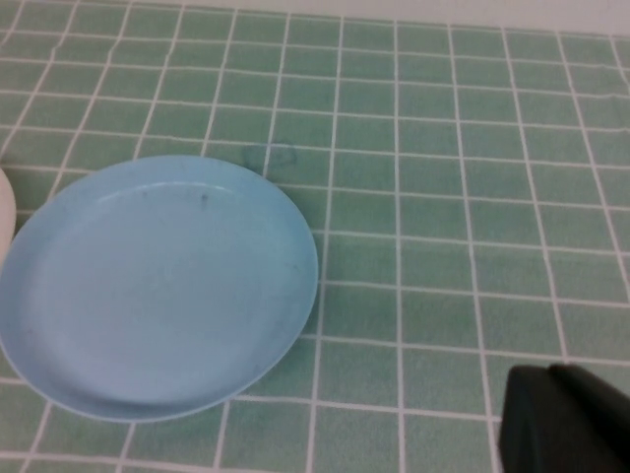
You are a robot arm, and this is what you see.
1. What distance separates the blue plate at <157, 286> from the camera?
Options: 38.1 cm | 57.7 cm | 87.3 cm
38.1 cm
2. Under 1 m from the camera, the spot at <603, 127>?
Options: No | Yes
Yes
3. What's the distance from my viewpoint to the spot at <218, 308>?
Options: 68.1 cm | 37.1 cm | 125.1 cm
37.1 cm
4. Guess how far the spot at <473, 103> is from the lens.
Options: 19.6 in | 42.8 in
19.6 in
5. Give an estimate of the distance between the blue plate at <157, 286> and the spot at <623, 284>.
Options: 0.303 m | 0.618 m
0.303 m
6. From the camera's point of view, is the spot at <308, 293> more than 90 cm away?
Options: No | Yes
No
